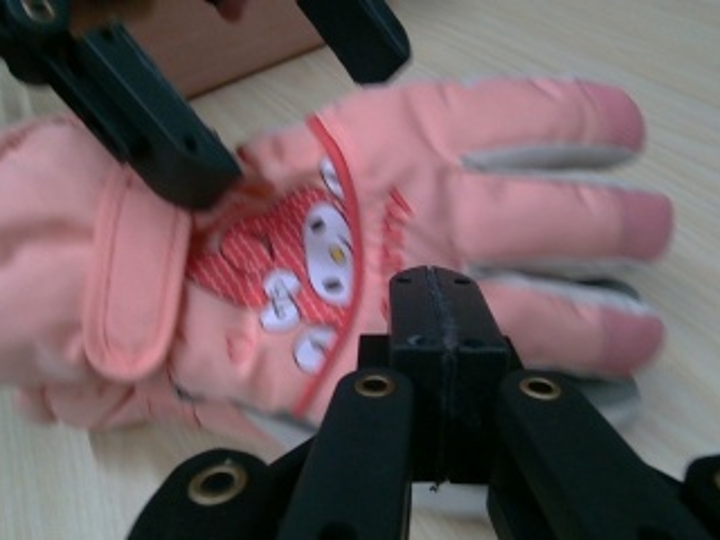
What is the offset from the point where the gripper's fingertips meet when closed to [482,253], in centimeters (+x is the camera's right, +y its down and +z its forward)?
(1.8, -1.1, 1.3)

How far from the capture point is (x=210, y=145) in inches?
4.21

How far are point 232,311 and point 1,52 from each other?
76 millimetres

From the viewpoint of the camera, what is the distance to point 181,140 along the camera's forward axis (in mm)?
103

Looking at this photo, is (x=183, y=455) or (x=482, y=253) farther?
(x=183, y=455)

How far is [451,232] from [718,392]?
122mm

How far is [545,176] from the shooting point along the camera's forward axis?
0.139 metres

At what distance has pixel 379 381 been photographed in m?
0.070

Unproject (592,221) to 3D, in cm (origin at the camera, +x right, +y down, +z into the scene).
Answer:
(6.6, -1.4, 13.5)

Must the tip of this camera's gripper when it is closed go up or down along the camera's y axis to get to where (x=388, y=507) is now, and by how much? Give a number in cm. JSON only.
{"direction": "down", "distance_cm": 1.7}

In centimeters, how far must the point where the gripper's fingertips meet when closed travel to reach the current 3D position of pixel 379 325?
1.2

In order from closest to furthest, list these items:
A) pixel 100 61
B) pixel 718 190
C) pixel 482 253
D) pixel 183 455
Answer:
pixel 100 61 < pixel 482 253 < pixel 183 455 < pixel 718 190

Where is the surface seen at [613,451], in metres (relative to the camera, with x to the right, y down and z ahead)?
(0.029, 0.021, 0.054)

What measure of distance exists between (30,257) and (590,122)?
0.522 feet

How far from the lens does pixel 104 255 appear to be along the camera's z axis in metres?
0.130

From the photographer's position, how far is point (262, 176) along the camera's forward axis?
13.3cm

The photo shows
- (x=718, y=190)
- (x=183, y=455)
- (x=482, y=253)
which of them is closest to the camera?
(x=482, y=253)

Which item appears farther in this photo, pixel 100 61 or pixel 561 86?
pixel 561 86

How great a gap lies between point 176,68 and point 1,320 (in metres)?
0.240

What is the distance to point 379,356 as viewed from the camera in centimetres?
8.4

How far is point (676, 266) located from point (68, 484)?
0.256 metres

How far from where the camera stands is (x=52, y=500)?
0.181m

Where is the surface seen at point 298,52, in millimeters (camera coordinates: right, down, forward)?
(-45, -160, 362)

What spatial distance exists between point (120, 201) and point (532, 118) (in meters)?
0.115

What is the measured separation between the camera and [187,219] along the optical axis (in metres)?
0.132

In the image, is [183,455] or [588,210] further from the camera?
[183,455]

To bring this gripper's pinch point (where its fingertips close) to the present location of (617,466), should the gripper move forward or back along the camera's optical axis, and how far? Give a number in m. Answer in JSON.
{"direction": "back", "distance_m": 0.060}
